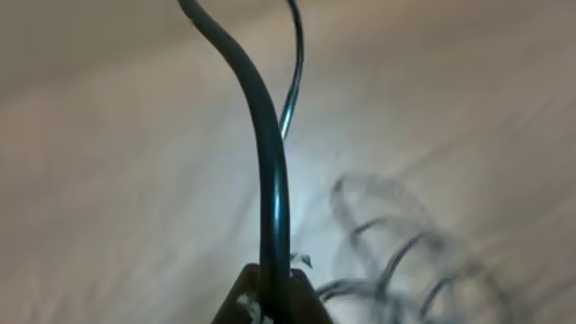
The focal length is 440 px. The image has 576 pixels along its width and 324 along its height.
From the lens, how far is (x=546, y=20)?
24.85 inches

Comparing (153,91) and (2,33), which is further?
(153,91)

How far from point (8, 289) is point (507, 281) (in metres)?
0.546

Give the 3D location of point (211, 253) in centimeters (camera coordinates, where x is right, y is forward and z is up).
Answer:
(-8.6, 49.3, -10.0)

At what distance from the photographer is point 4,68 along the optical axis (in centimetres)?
47.6

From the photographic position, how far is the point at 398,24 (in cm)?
61.0

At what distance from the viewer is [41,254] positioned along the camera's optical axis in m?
0.479

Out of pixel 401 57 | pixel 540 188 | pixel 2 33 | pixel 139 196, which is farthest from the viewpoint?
pixel 401 57

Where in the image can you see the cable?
[269, 146]

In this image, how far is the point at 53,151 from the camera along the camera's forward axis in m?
0.516

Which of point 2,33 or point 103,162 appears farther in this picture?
point 103,162

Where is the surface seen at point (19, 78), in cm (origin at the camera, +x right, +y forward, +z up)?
(-31.6, 50.1, 9.7)

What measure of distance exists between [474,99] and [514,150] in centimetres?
8.2

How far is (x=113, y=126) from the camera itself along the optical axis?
0.532 meters

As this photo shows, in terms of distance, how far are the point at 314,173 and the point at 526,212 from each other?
259 mm

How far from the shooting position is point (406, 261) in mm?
505

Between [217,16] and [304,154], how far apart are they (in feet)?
0.682

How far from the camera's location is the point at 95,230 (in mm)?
491
